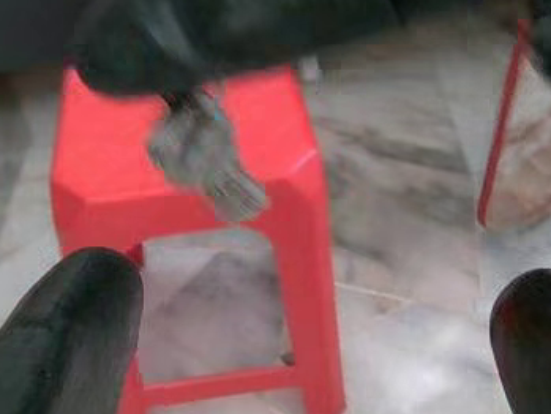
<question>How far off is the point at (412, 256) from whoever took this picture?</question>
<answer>It's 112.7 cm away.</answer>
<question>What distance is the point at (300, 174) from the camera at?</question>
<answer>Maybe 62.5 cm.</answer>
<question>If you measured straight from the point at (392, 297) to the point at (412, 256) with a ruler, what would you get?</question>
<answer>I'd say 10.3 cm.</answer>
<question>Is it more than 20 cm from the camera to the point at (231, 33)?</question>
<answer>No</answer>
